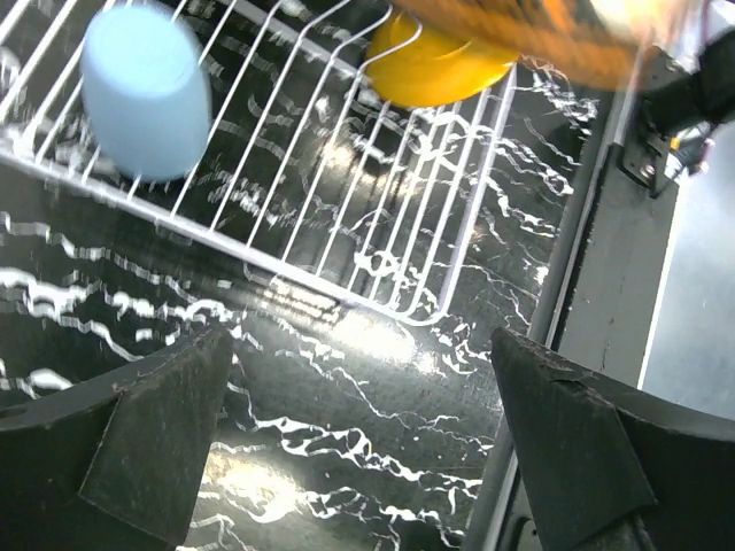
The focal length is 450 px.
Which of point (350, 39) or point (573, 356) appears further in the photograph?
point (573, 356)

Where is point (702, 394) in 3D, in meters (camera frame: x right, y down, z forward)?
(0.412, 0.142, 0.547)

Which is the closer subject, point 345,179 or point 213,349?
point 213,349

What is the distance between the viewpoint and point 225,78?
1.241 feet

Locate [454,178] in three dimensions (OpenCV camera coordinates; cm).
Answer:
(8.6, -10.2, 45.2)

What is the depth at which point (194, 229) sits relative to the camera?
0.352 meters

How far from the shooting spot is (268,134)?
1.266ft

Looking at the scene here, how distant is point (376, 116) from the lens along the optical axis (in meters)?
0.428

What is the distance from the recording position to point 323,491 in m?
0.365

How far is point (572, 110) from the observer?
52.9 centimetres

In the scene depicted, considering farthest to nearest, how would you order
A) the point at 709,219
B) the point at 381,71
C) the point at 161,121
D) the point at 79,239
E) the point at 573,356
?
the point at 709,219
the point at 573,356
the point at 381,71
the point at 79,239
the point at 161,121

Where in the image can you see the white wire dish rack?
(345,162)

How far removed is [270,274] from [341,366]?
3.89 inches

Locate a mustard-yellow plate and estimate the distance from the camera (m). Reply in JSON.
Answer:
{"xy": [436, 63], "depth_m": 0.354}

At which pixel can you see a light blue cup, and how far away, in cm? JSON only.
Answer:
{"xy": [144, 103], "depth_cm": 23.9}

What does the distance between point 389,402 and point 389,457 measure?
47 millimetres

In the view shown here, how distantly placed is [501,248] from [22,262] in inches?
16.14

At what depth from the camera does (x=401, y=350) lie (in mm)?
407

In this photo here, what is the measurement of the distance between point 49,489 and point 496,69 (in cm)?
36.9

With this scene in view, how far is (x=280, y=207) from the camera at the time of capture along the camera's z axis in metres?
0.382
